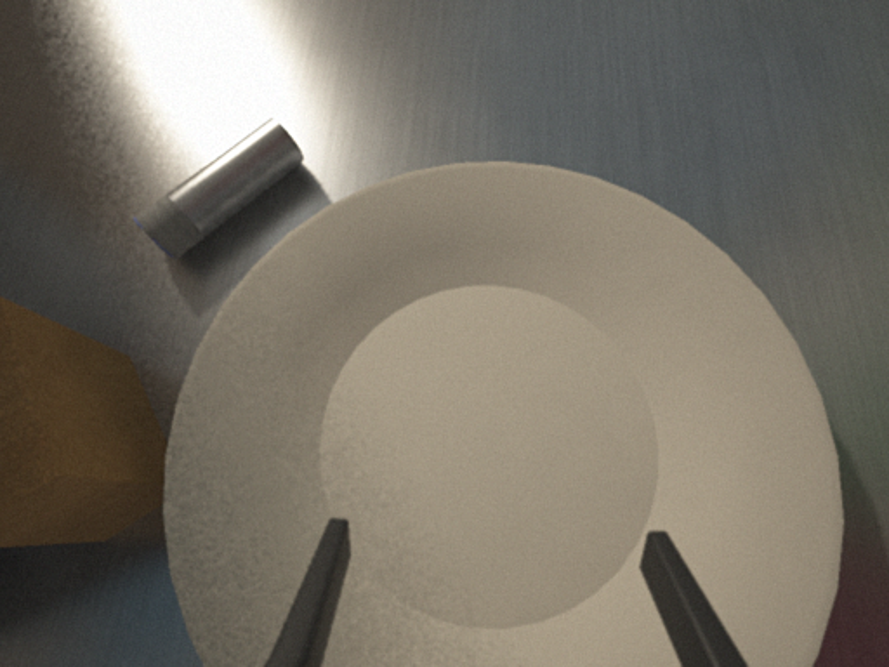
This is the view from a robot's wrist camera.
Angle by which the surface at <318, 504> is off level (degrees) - 21°
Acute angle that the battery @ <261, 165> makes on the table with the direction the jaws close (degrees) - 46°
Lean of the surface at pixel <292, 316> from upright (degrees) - 63°
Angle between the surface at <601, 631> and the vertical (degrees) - 68°
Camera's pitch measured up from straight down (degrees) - 21°
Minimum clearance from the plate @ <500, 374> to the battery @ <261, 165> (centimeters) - 4 cm
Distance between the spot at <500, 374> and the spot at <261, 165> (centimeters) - 13 cm
